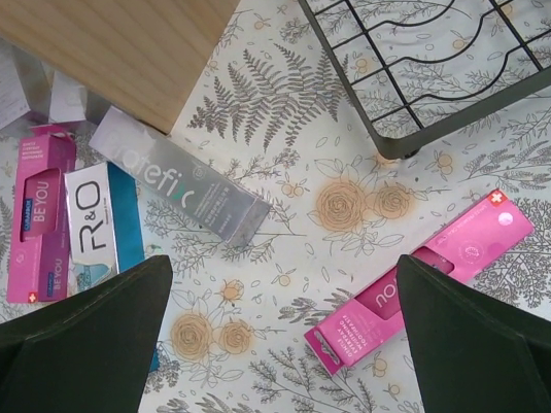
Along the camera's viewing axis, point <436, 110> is 32.1 centimeters out.
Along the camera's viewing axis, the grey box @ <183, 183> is 33.3 centimeters out.
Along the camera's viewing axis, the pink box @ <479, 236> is 26.8 centimeters out.
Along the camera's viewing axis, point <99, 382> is 9.4 centimeters out.
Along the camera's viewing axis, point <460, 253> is 27.0 centimeters out.
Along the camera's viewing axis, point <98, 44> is 28.0 centimeters out.
